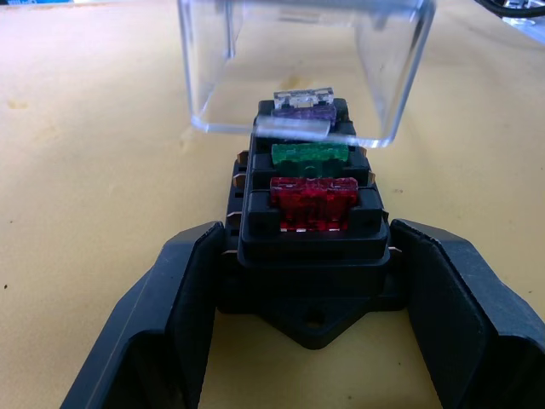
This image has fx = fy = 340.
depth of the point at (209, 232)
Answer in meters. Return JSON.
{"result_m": 0.09}
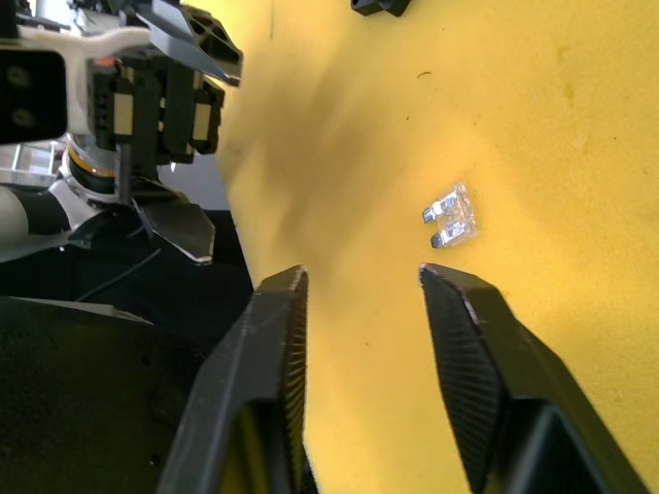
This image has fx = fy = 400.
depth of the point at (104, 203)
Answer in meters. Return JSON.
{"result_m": 0.36}
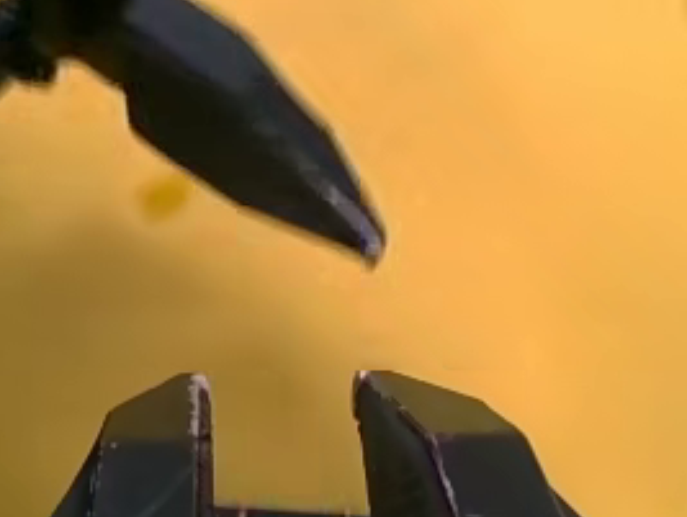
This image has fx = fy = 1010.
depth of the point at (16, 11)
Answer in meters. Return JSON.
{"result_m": 0.18}
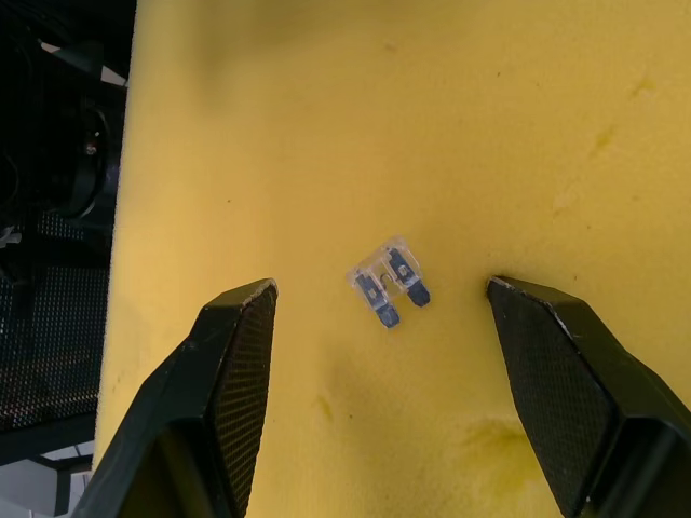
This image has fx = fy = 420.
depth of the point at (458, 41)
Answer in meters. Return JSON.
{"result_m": 0.11}
